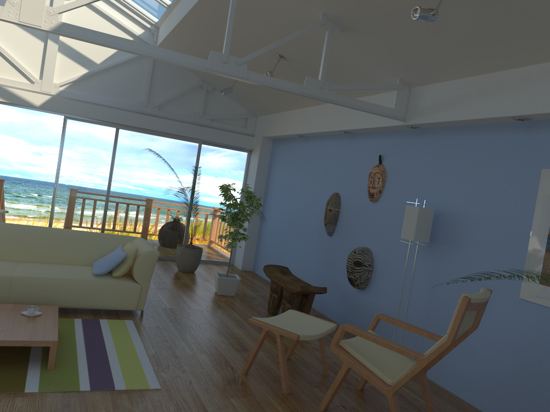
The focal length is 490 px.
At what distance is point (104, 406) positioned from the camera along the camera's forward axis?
2.85 metres

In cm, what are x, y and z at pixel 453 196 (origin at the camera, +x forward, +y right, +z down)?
(419, 154, -8)

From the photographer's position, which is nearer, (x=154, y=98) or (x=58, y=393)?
(x=58, y=393)

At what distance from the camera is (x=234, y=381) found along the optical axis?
349 cm

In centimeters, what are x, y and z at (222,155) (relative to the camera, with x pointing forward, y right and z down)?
(809, -87, -84)

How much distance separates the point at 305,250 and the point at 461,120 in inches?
120

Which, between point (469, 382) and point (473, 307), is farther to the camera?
point (469, 382)

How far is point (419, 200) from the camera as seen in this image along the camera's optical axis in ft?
15.0

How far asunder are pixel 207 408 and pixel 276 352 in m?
1.31

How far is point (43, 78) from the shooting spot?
6836 mm

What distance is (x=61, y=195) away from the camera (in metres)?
7.11

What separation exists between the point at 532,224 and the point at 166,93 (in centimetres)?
575

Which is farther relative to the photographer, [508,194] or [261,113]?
[261,113]

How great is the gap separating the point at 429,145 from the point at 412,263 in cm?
112

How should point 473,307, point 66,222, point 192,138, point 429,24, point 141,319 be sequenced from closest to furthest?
point 473,307, point 429,24, point 141,319, point 66,222, point 192,138

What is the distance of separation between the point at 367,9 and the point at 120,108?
468 centimetres

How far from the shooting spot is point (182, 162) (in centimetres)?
778

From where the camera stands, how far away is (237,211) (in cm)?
610

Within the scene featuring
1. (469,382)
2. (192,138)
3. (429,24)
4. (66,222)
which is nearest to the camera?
(429,24)

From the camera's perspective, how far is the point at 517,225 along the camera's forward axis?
3.58 metres

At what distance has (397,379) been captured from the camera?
3012 mm

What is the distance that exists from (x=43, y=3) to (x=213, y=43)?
2.98 meters

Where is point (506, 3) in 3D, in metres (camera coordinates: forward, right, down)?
(2.99, 1.43, -1.25)
